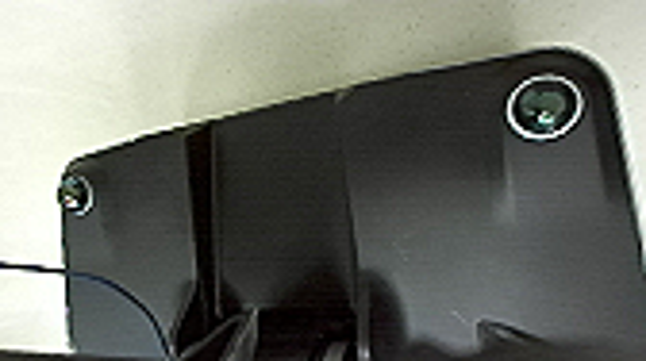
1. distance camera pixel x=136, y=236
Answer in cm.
It's roughly 44.3 centimetres from the lens.
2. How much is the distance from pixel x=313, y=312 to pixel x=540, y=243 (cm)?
23.3 centimetres or so.
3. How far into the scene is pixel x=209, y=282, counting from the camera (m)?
0.422 metres, roughly.
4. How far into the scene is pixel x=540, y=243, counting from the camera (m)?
Depth: 0.303 metres.
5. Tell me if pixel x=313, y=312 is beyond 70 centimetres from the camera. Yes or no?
No
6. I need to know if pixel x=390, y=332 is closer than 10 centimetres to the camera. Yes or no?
No
